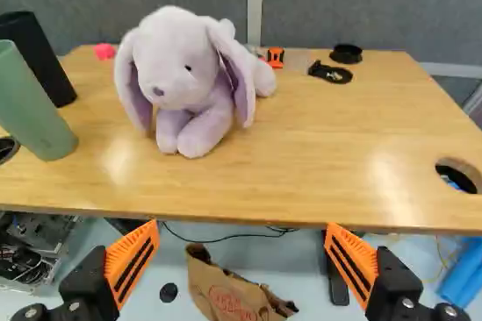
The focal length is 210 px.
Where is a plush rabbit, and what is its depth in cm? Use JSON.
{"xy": [181, 63], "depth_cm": 25.5}
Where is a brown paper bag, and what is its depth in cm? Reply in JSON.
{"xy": [241, 306], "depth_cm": 63.9}
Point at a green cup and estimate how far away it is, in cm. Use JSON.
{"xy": [37, 131], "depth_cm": 31.2}
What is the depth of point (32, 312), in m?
0.096
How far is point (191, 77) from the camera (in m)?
0.269
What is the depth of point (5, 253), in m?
0.719
